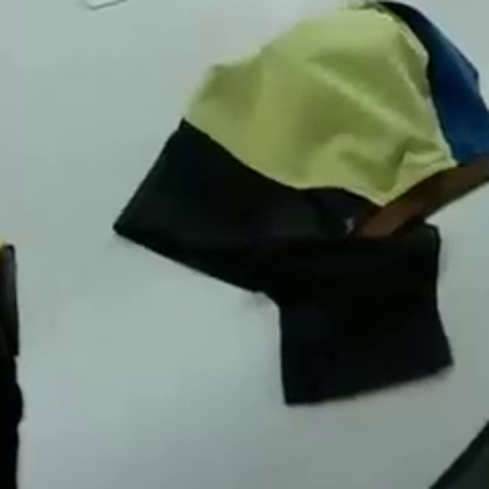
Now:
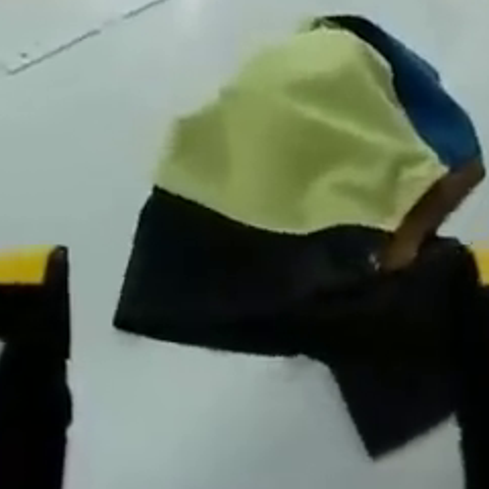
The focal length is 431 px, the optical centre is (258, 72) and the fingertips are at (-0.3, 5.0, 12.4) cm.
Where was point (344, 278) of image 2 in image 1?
[317, 235]
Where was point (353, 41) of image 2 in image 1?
[392, 27]
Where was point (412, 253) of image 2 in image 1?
[392, 228]
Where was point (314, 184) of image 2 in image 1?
[322, 147]
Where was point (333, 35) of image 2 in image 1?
[375, 17]
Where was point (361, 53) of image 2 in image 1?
[396, 39]
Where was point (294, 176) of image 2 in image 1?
[306, 136]
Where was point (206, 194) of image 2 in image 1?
[224, 135]
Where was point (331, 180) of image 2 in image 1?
[338, 146]
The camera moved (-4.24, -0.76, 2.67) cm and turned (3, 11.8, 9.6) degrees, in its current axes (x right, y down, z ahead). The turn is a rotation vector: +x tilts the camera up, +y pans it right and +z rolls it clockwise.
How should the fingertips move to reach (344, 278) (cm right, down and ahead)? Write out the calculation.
In image 1: (317, 235)
Lens distortion: large, but it has little effect on this depth
Without the rotation = (317, 235) rotated by (-3, -11.8, -9.6) degrees = (257, 254)
Disparity in x = 257 - 344 = -87 px
Pixels from centre = 257 - 258 = -1 px
Depth = (focal length · move right - pixels from centre · move ahead) / disparity = (431 · (-4.24) - (-1) · 2.67) / (-87) = (-1827.44 - (-2.67)) / (-87) = -1824.77 / (-87) = 21.0 cm
Right of the camera ≈ 4.6 cm
Down from the camera ≈ 11.1 cm
From the fingertips = (right, down, depth) - fingertips = (4.6, 11.1, 21.0) - (-0.3, 5.0, 12.4) = (4.9, 6.1, 8.6) cm
Between the fingers? no
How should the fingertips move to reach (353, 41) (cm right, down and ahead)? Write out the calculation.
In image 1: (392, 27)
Lens distortion: small
Without the rotation = (392, 27) rotated by (-3, -11.8, -9.6) degrees = (292, 37)
Disparity in x = 292 - 353 = -61 px
Pixels from centre = 292 - 258 = 34 px
Depth = (focal length · move right - pixels from centre · move ahead) / disparity = (431 · (-4.24) - 34 · 2.67) / (-61) = (-1827.44 - 90.78) / (-61) = -1918.22 / (-61) = 31.4 cm
Right of the camera ≈ 7.1 cm
Down from the camera ≈ -2.3 cm
From the fingertips = (right, down, depth) - fingertips = (7.1, -2.3, 31.4) - (-0.3, 5.0, 12.4) = (7.4, -7.3, 19.0) cm
Between the fingers? no
